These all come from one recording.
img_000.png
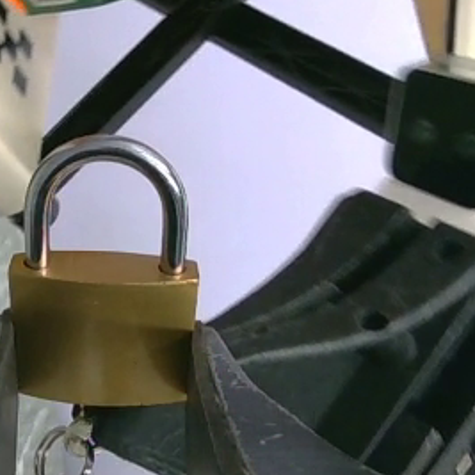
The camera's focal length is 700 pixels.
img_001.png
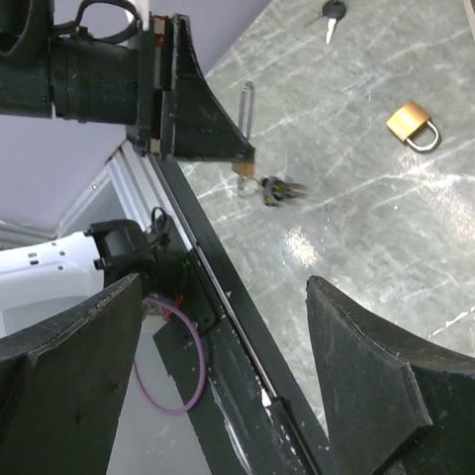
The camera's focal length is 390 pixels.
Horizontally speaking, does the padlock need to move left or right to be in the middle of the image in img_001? left
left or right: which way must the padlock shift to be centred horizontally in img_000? right
